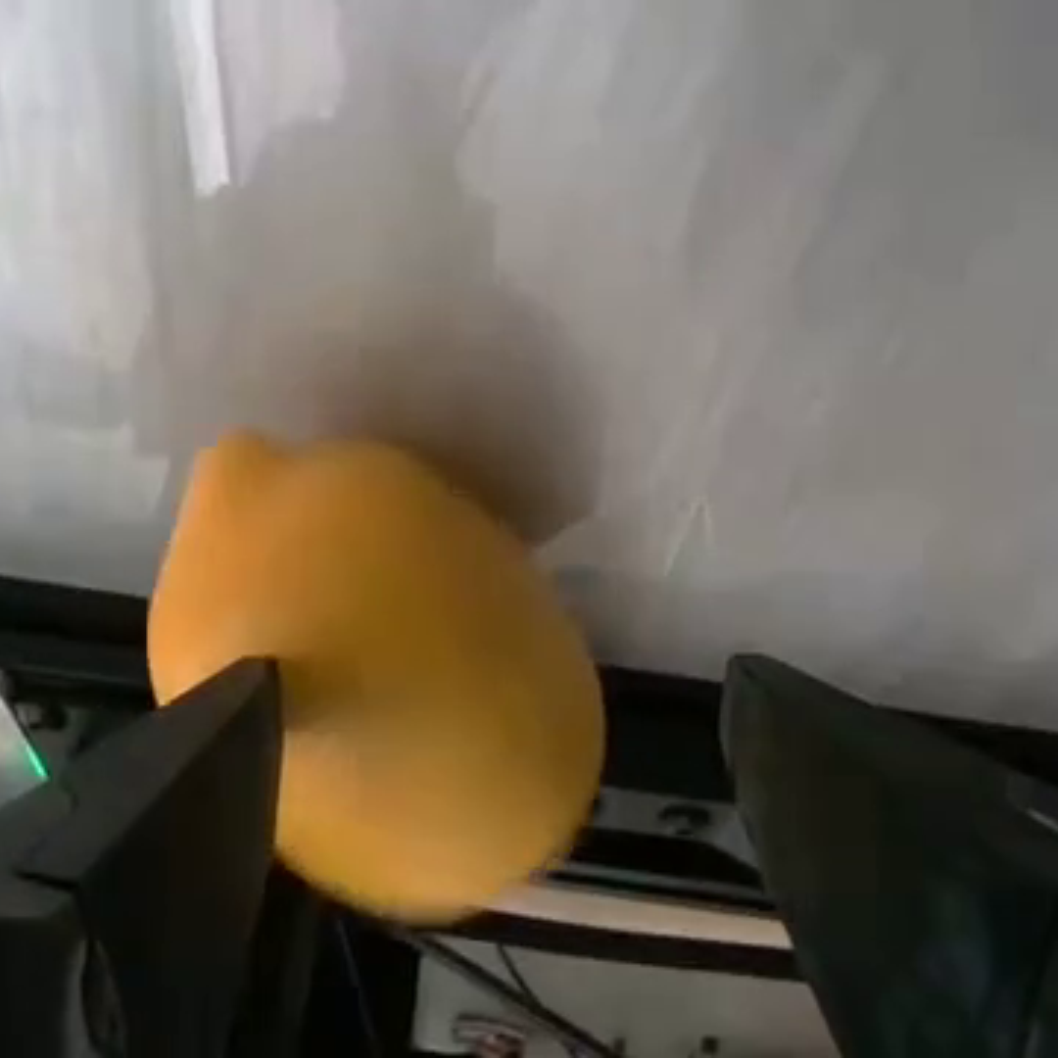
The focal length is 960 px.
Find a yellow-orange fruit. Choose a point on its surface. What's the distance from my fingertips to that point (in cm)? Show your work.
Where the fingertips would meet: pixel (503, 705), depth ≈ 11.0 cm
Yellow-orange fruit: pixel (380, 677), depth ≈ 11.5 cm
Ahead = object depth - fingertip depth = 11.5 - 11.0 = 0.5 cm
Right of the fingertips ≈ -1.4 cm
Down from the fingertips ≈ -0.2 cm
Total distance = √(ahead² + right² + down²) = √(0.5² + (-1.4)² + (-0.2)²) = 1.5 cm
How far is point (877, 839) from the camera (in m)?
0.076
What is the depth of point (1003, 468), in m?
0.138
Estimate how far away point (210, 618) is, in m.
0.119
